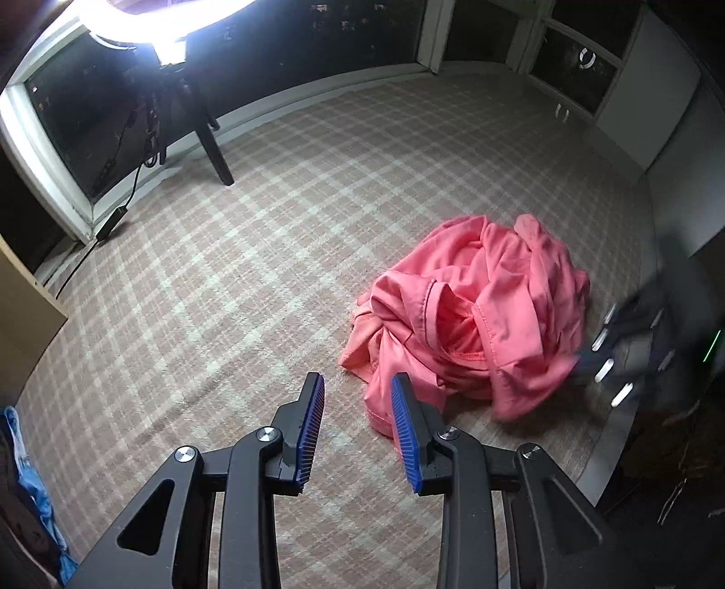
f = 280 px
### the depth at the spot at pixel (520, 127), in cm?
About 48.9 centimetres.

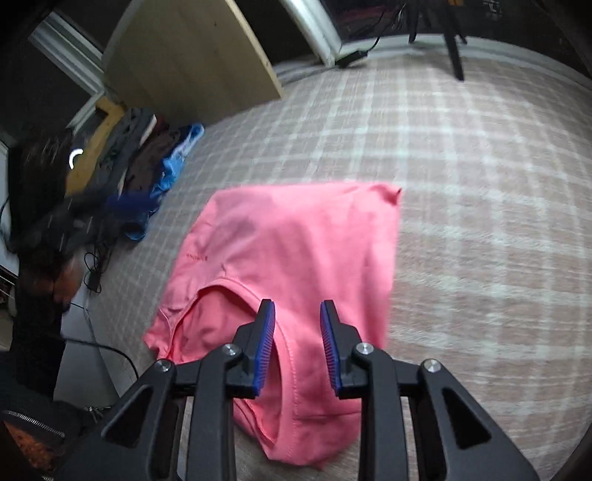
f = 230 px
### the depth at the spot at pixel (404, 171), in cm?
About 21.3 centimetres.

